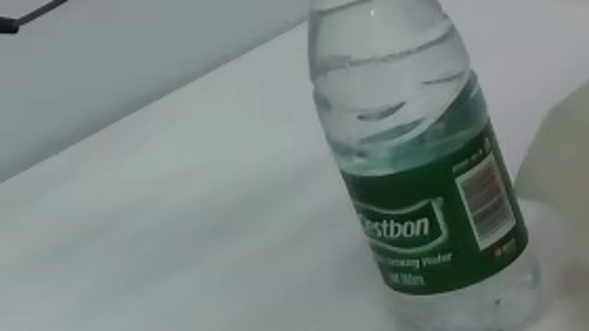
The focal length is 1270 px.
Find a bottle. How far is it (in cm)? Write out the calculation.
Location: (399, 103)
Edge pixels: (329, 146), (480, 90)
Span in pixels = √((480 - 329)² + (146 - 90)²) = 161 px
Actual span ≈ 5.9 cm
Depth = focal length · actual span / span in pixels = 1270 · 5.9 / 161 = 46.5 cm
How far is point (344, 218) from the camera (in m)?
0.64
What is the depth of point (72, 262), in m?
0.73
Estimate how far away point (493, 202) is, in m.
0.47
